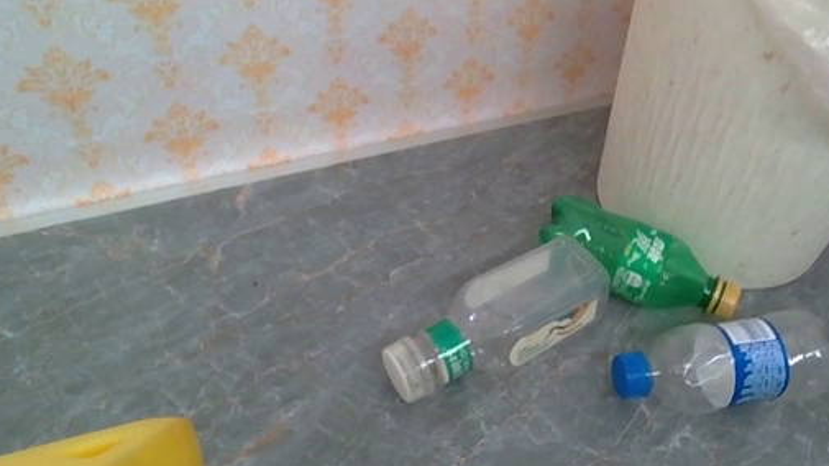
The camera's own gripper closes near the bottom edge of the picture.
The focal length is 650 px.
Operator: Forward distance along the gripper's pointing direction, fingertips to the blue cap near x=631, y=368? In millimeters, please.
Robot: Looks like 271 millimeters.
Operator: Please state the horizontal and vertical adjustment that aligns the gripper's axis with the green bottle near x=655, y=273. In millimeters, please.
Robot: You'd move 108 millimeters right and 185 millimeters down.
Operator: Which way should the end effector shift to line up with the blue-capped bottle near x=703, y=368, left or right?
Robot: From what I can see, right.
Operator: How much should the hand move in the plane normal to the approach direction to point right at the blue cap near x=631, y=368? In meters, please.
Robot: It's 0.079 meters right and 0.209 meters down in the gripper's frame.
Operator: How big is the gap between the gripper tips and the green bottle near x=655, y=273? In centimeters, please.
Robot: Roughly 41.3 centimeters.
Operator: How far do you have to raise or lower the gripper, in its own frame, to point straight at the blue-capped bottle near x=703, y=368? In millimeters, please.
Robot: You'd move 208 millimeters down.
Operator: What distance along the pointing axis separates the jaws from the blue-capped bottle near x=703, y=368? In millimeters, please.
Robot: 271 millimeters forward.
